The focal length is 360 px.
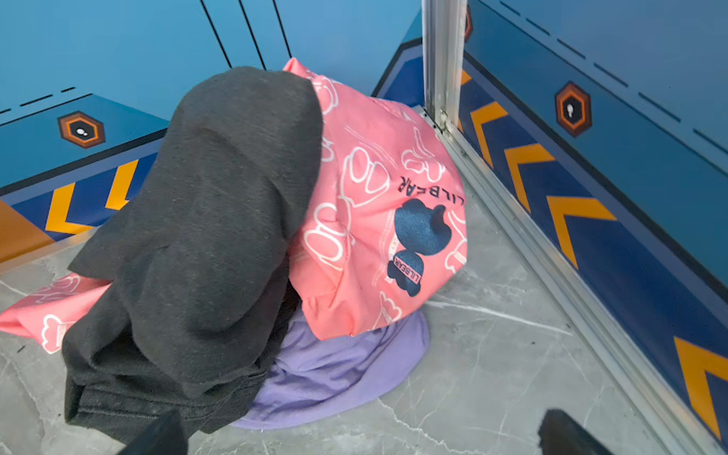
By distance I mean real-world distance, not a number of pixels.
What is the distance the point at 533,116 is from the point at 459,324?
0.723 feet

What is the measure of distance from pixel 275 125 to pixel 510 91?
33.2 centimetres

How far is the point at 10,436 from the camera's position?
0.336 m

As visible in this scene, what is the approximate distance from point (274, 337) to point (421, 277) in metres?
0.136

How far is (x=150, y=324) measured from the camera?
17.4 centimetres

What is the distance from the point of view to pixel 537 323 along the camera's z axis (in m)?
0.323

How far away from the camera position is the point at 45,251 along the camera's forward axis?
1.574 feet

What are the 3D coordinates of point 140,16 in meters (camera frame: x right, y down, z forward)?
(-0.229, -0.203, 0.364)

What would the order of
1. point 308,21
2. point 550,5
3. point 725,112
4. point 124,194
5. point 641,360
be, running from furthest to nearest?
point 124,194 → point 308,21 → point 641,360 → point 550,5 → point 725,112

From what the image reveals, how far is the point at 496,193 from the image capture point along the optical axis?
18.74 inches

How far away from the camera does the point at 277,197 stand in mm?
180

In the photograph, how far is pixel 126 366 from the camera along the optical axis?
0.218 m

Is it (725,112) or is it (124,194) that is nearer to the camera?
(725,112)

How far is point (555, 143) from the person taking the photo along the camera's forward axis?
1.185 ft

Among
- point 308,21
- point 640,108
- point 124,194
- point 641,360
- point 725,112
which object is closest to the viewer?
point 725,112

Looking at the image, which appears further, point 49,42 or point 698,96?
point 49,42

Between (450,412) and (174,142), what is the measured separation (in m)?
0.274

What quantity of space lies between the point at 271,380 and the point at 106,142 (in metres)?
0.350

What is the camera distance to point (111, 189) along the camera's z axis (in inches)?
19.04

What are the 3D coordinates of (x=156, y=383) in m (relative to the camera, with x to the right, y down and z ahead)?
(-0.136, 0.095, 0.233)

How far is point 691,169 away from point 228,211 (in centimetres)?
29.8

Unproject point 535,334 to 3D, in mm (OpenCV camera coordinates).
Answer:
(152, 89, 317)

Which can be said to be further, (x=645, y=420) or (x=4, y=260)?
(x=4, y=260)
